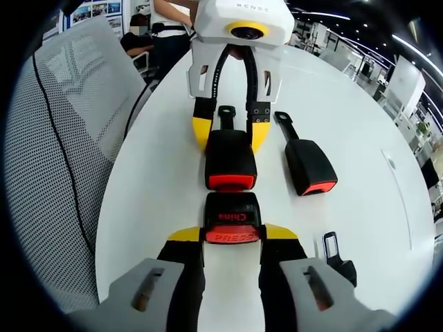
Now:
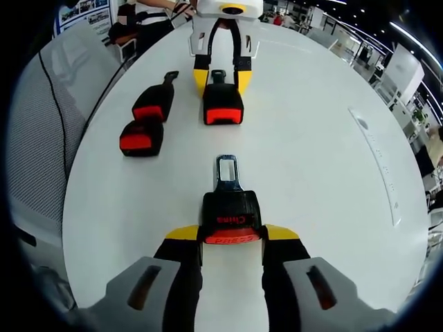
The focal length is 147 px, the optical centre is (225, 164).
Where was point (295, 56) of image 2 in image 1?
[331, 91]
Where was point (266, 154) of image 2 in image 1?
[345, 220]
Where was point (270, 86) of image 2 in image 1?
[331, 137]
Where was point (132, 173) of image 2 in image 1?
[226, 265]
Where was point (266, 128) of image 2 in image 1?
[341, 192]
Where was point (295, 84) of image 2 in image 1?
[345, 132]
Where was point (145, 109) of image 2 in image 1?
[232, 177]
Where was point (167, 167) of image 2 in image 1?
hidden
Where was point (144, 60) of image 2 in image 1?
[175, 79]
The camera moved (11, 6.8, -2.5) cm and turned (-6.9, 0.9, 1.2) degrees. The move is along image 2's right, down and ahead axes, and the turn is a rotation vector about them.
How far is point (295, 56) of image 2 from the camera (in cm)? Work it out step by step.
Same point in image 1: (331, 91)
Lens distortion: too large to triangulate
Depth by eye ≈ 34.9 cm
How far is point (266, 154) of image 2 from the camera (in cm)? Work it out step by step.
Same point in image 1: (345, 220)
Lens distortion: too large to triangulate
Depth by eye ≈ 17.3 cm
